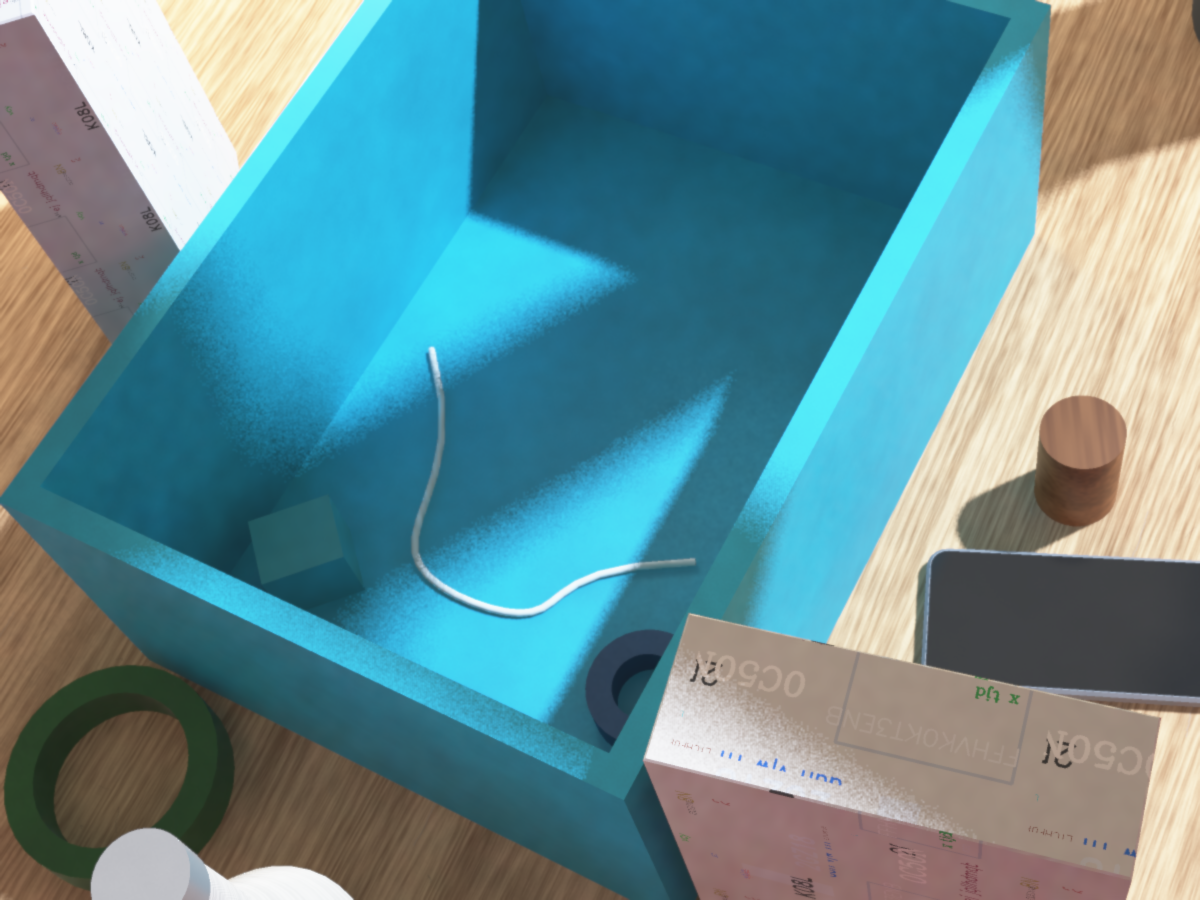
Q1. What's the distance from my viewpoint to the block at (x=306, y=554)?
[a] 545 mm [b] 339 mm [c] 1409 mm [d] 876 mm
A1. [d]

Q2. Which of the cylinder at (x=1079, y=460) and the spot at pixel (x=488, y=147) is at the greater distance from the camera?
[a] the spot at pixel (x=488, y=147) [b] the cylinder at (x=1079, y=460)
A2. [a]

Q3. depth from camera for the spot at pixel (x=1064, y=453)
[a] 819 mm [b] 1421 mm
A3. [a]

